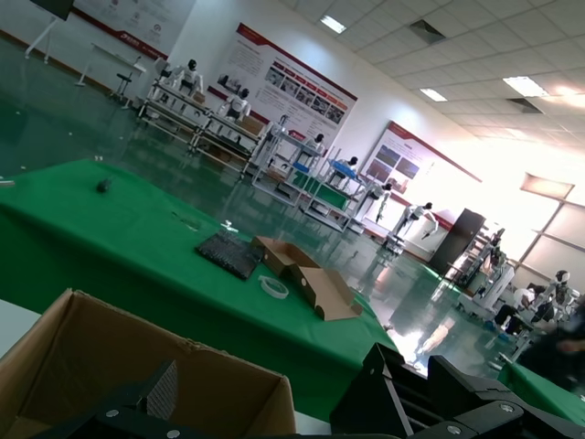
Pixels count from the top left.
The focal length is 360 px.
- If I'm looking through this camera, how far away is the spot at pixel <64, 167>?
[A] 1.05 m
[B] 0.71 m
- [A]
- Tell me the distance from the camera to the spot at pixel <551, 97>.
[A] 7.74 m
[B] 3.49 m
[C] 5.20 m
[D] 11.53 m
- [C]
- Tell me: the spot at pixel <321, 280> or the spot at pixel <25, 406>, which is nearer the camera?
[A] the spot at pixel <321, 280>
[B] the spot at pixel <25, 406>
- [B]
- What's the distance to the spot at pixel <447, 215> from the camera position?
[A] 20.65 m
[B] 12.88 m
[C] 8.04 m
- [C]
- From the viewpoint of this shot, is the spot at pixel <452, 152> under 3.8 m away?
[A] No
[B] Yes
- [A]
